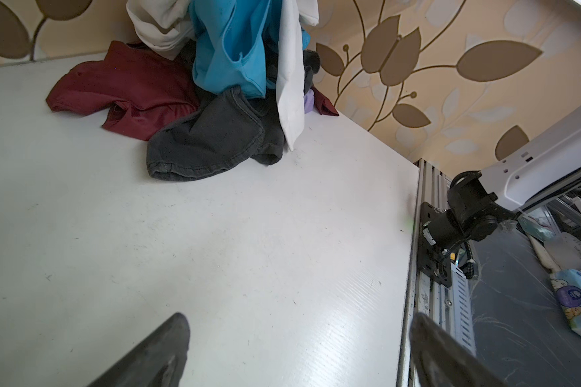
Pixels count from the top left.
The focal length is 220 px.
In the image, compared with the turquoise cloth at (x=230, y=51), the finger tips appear lower.
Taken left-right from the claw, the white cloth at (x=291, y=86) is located 1.0 cm left.
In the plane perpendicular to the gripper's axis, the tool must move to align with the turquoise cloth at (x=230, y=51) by 9.6 cm left and 12.0 cm up.
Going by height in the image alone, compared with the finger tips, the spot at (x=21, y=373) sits lower.
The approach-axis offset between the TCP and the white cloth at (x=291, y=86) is 36.2 cm.
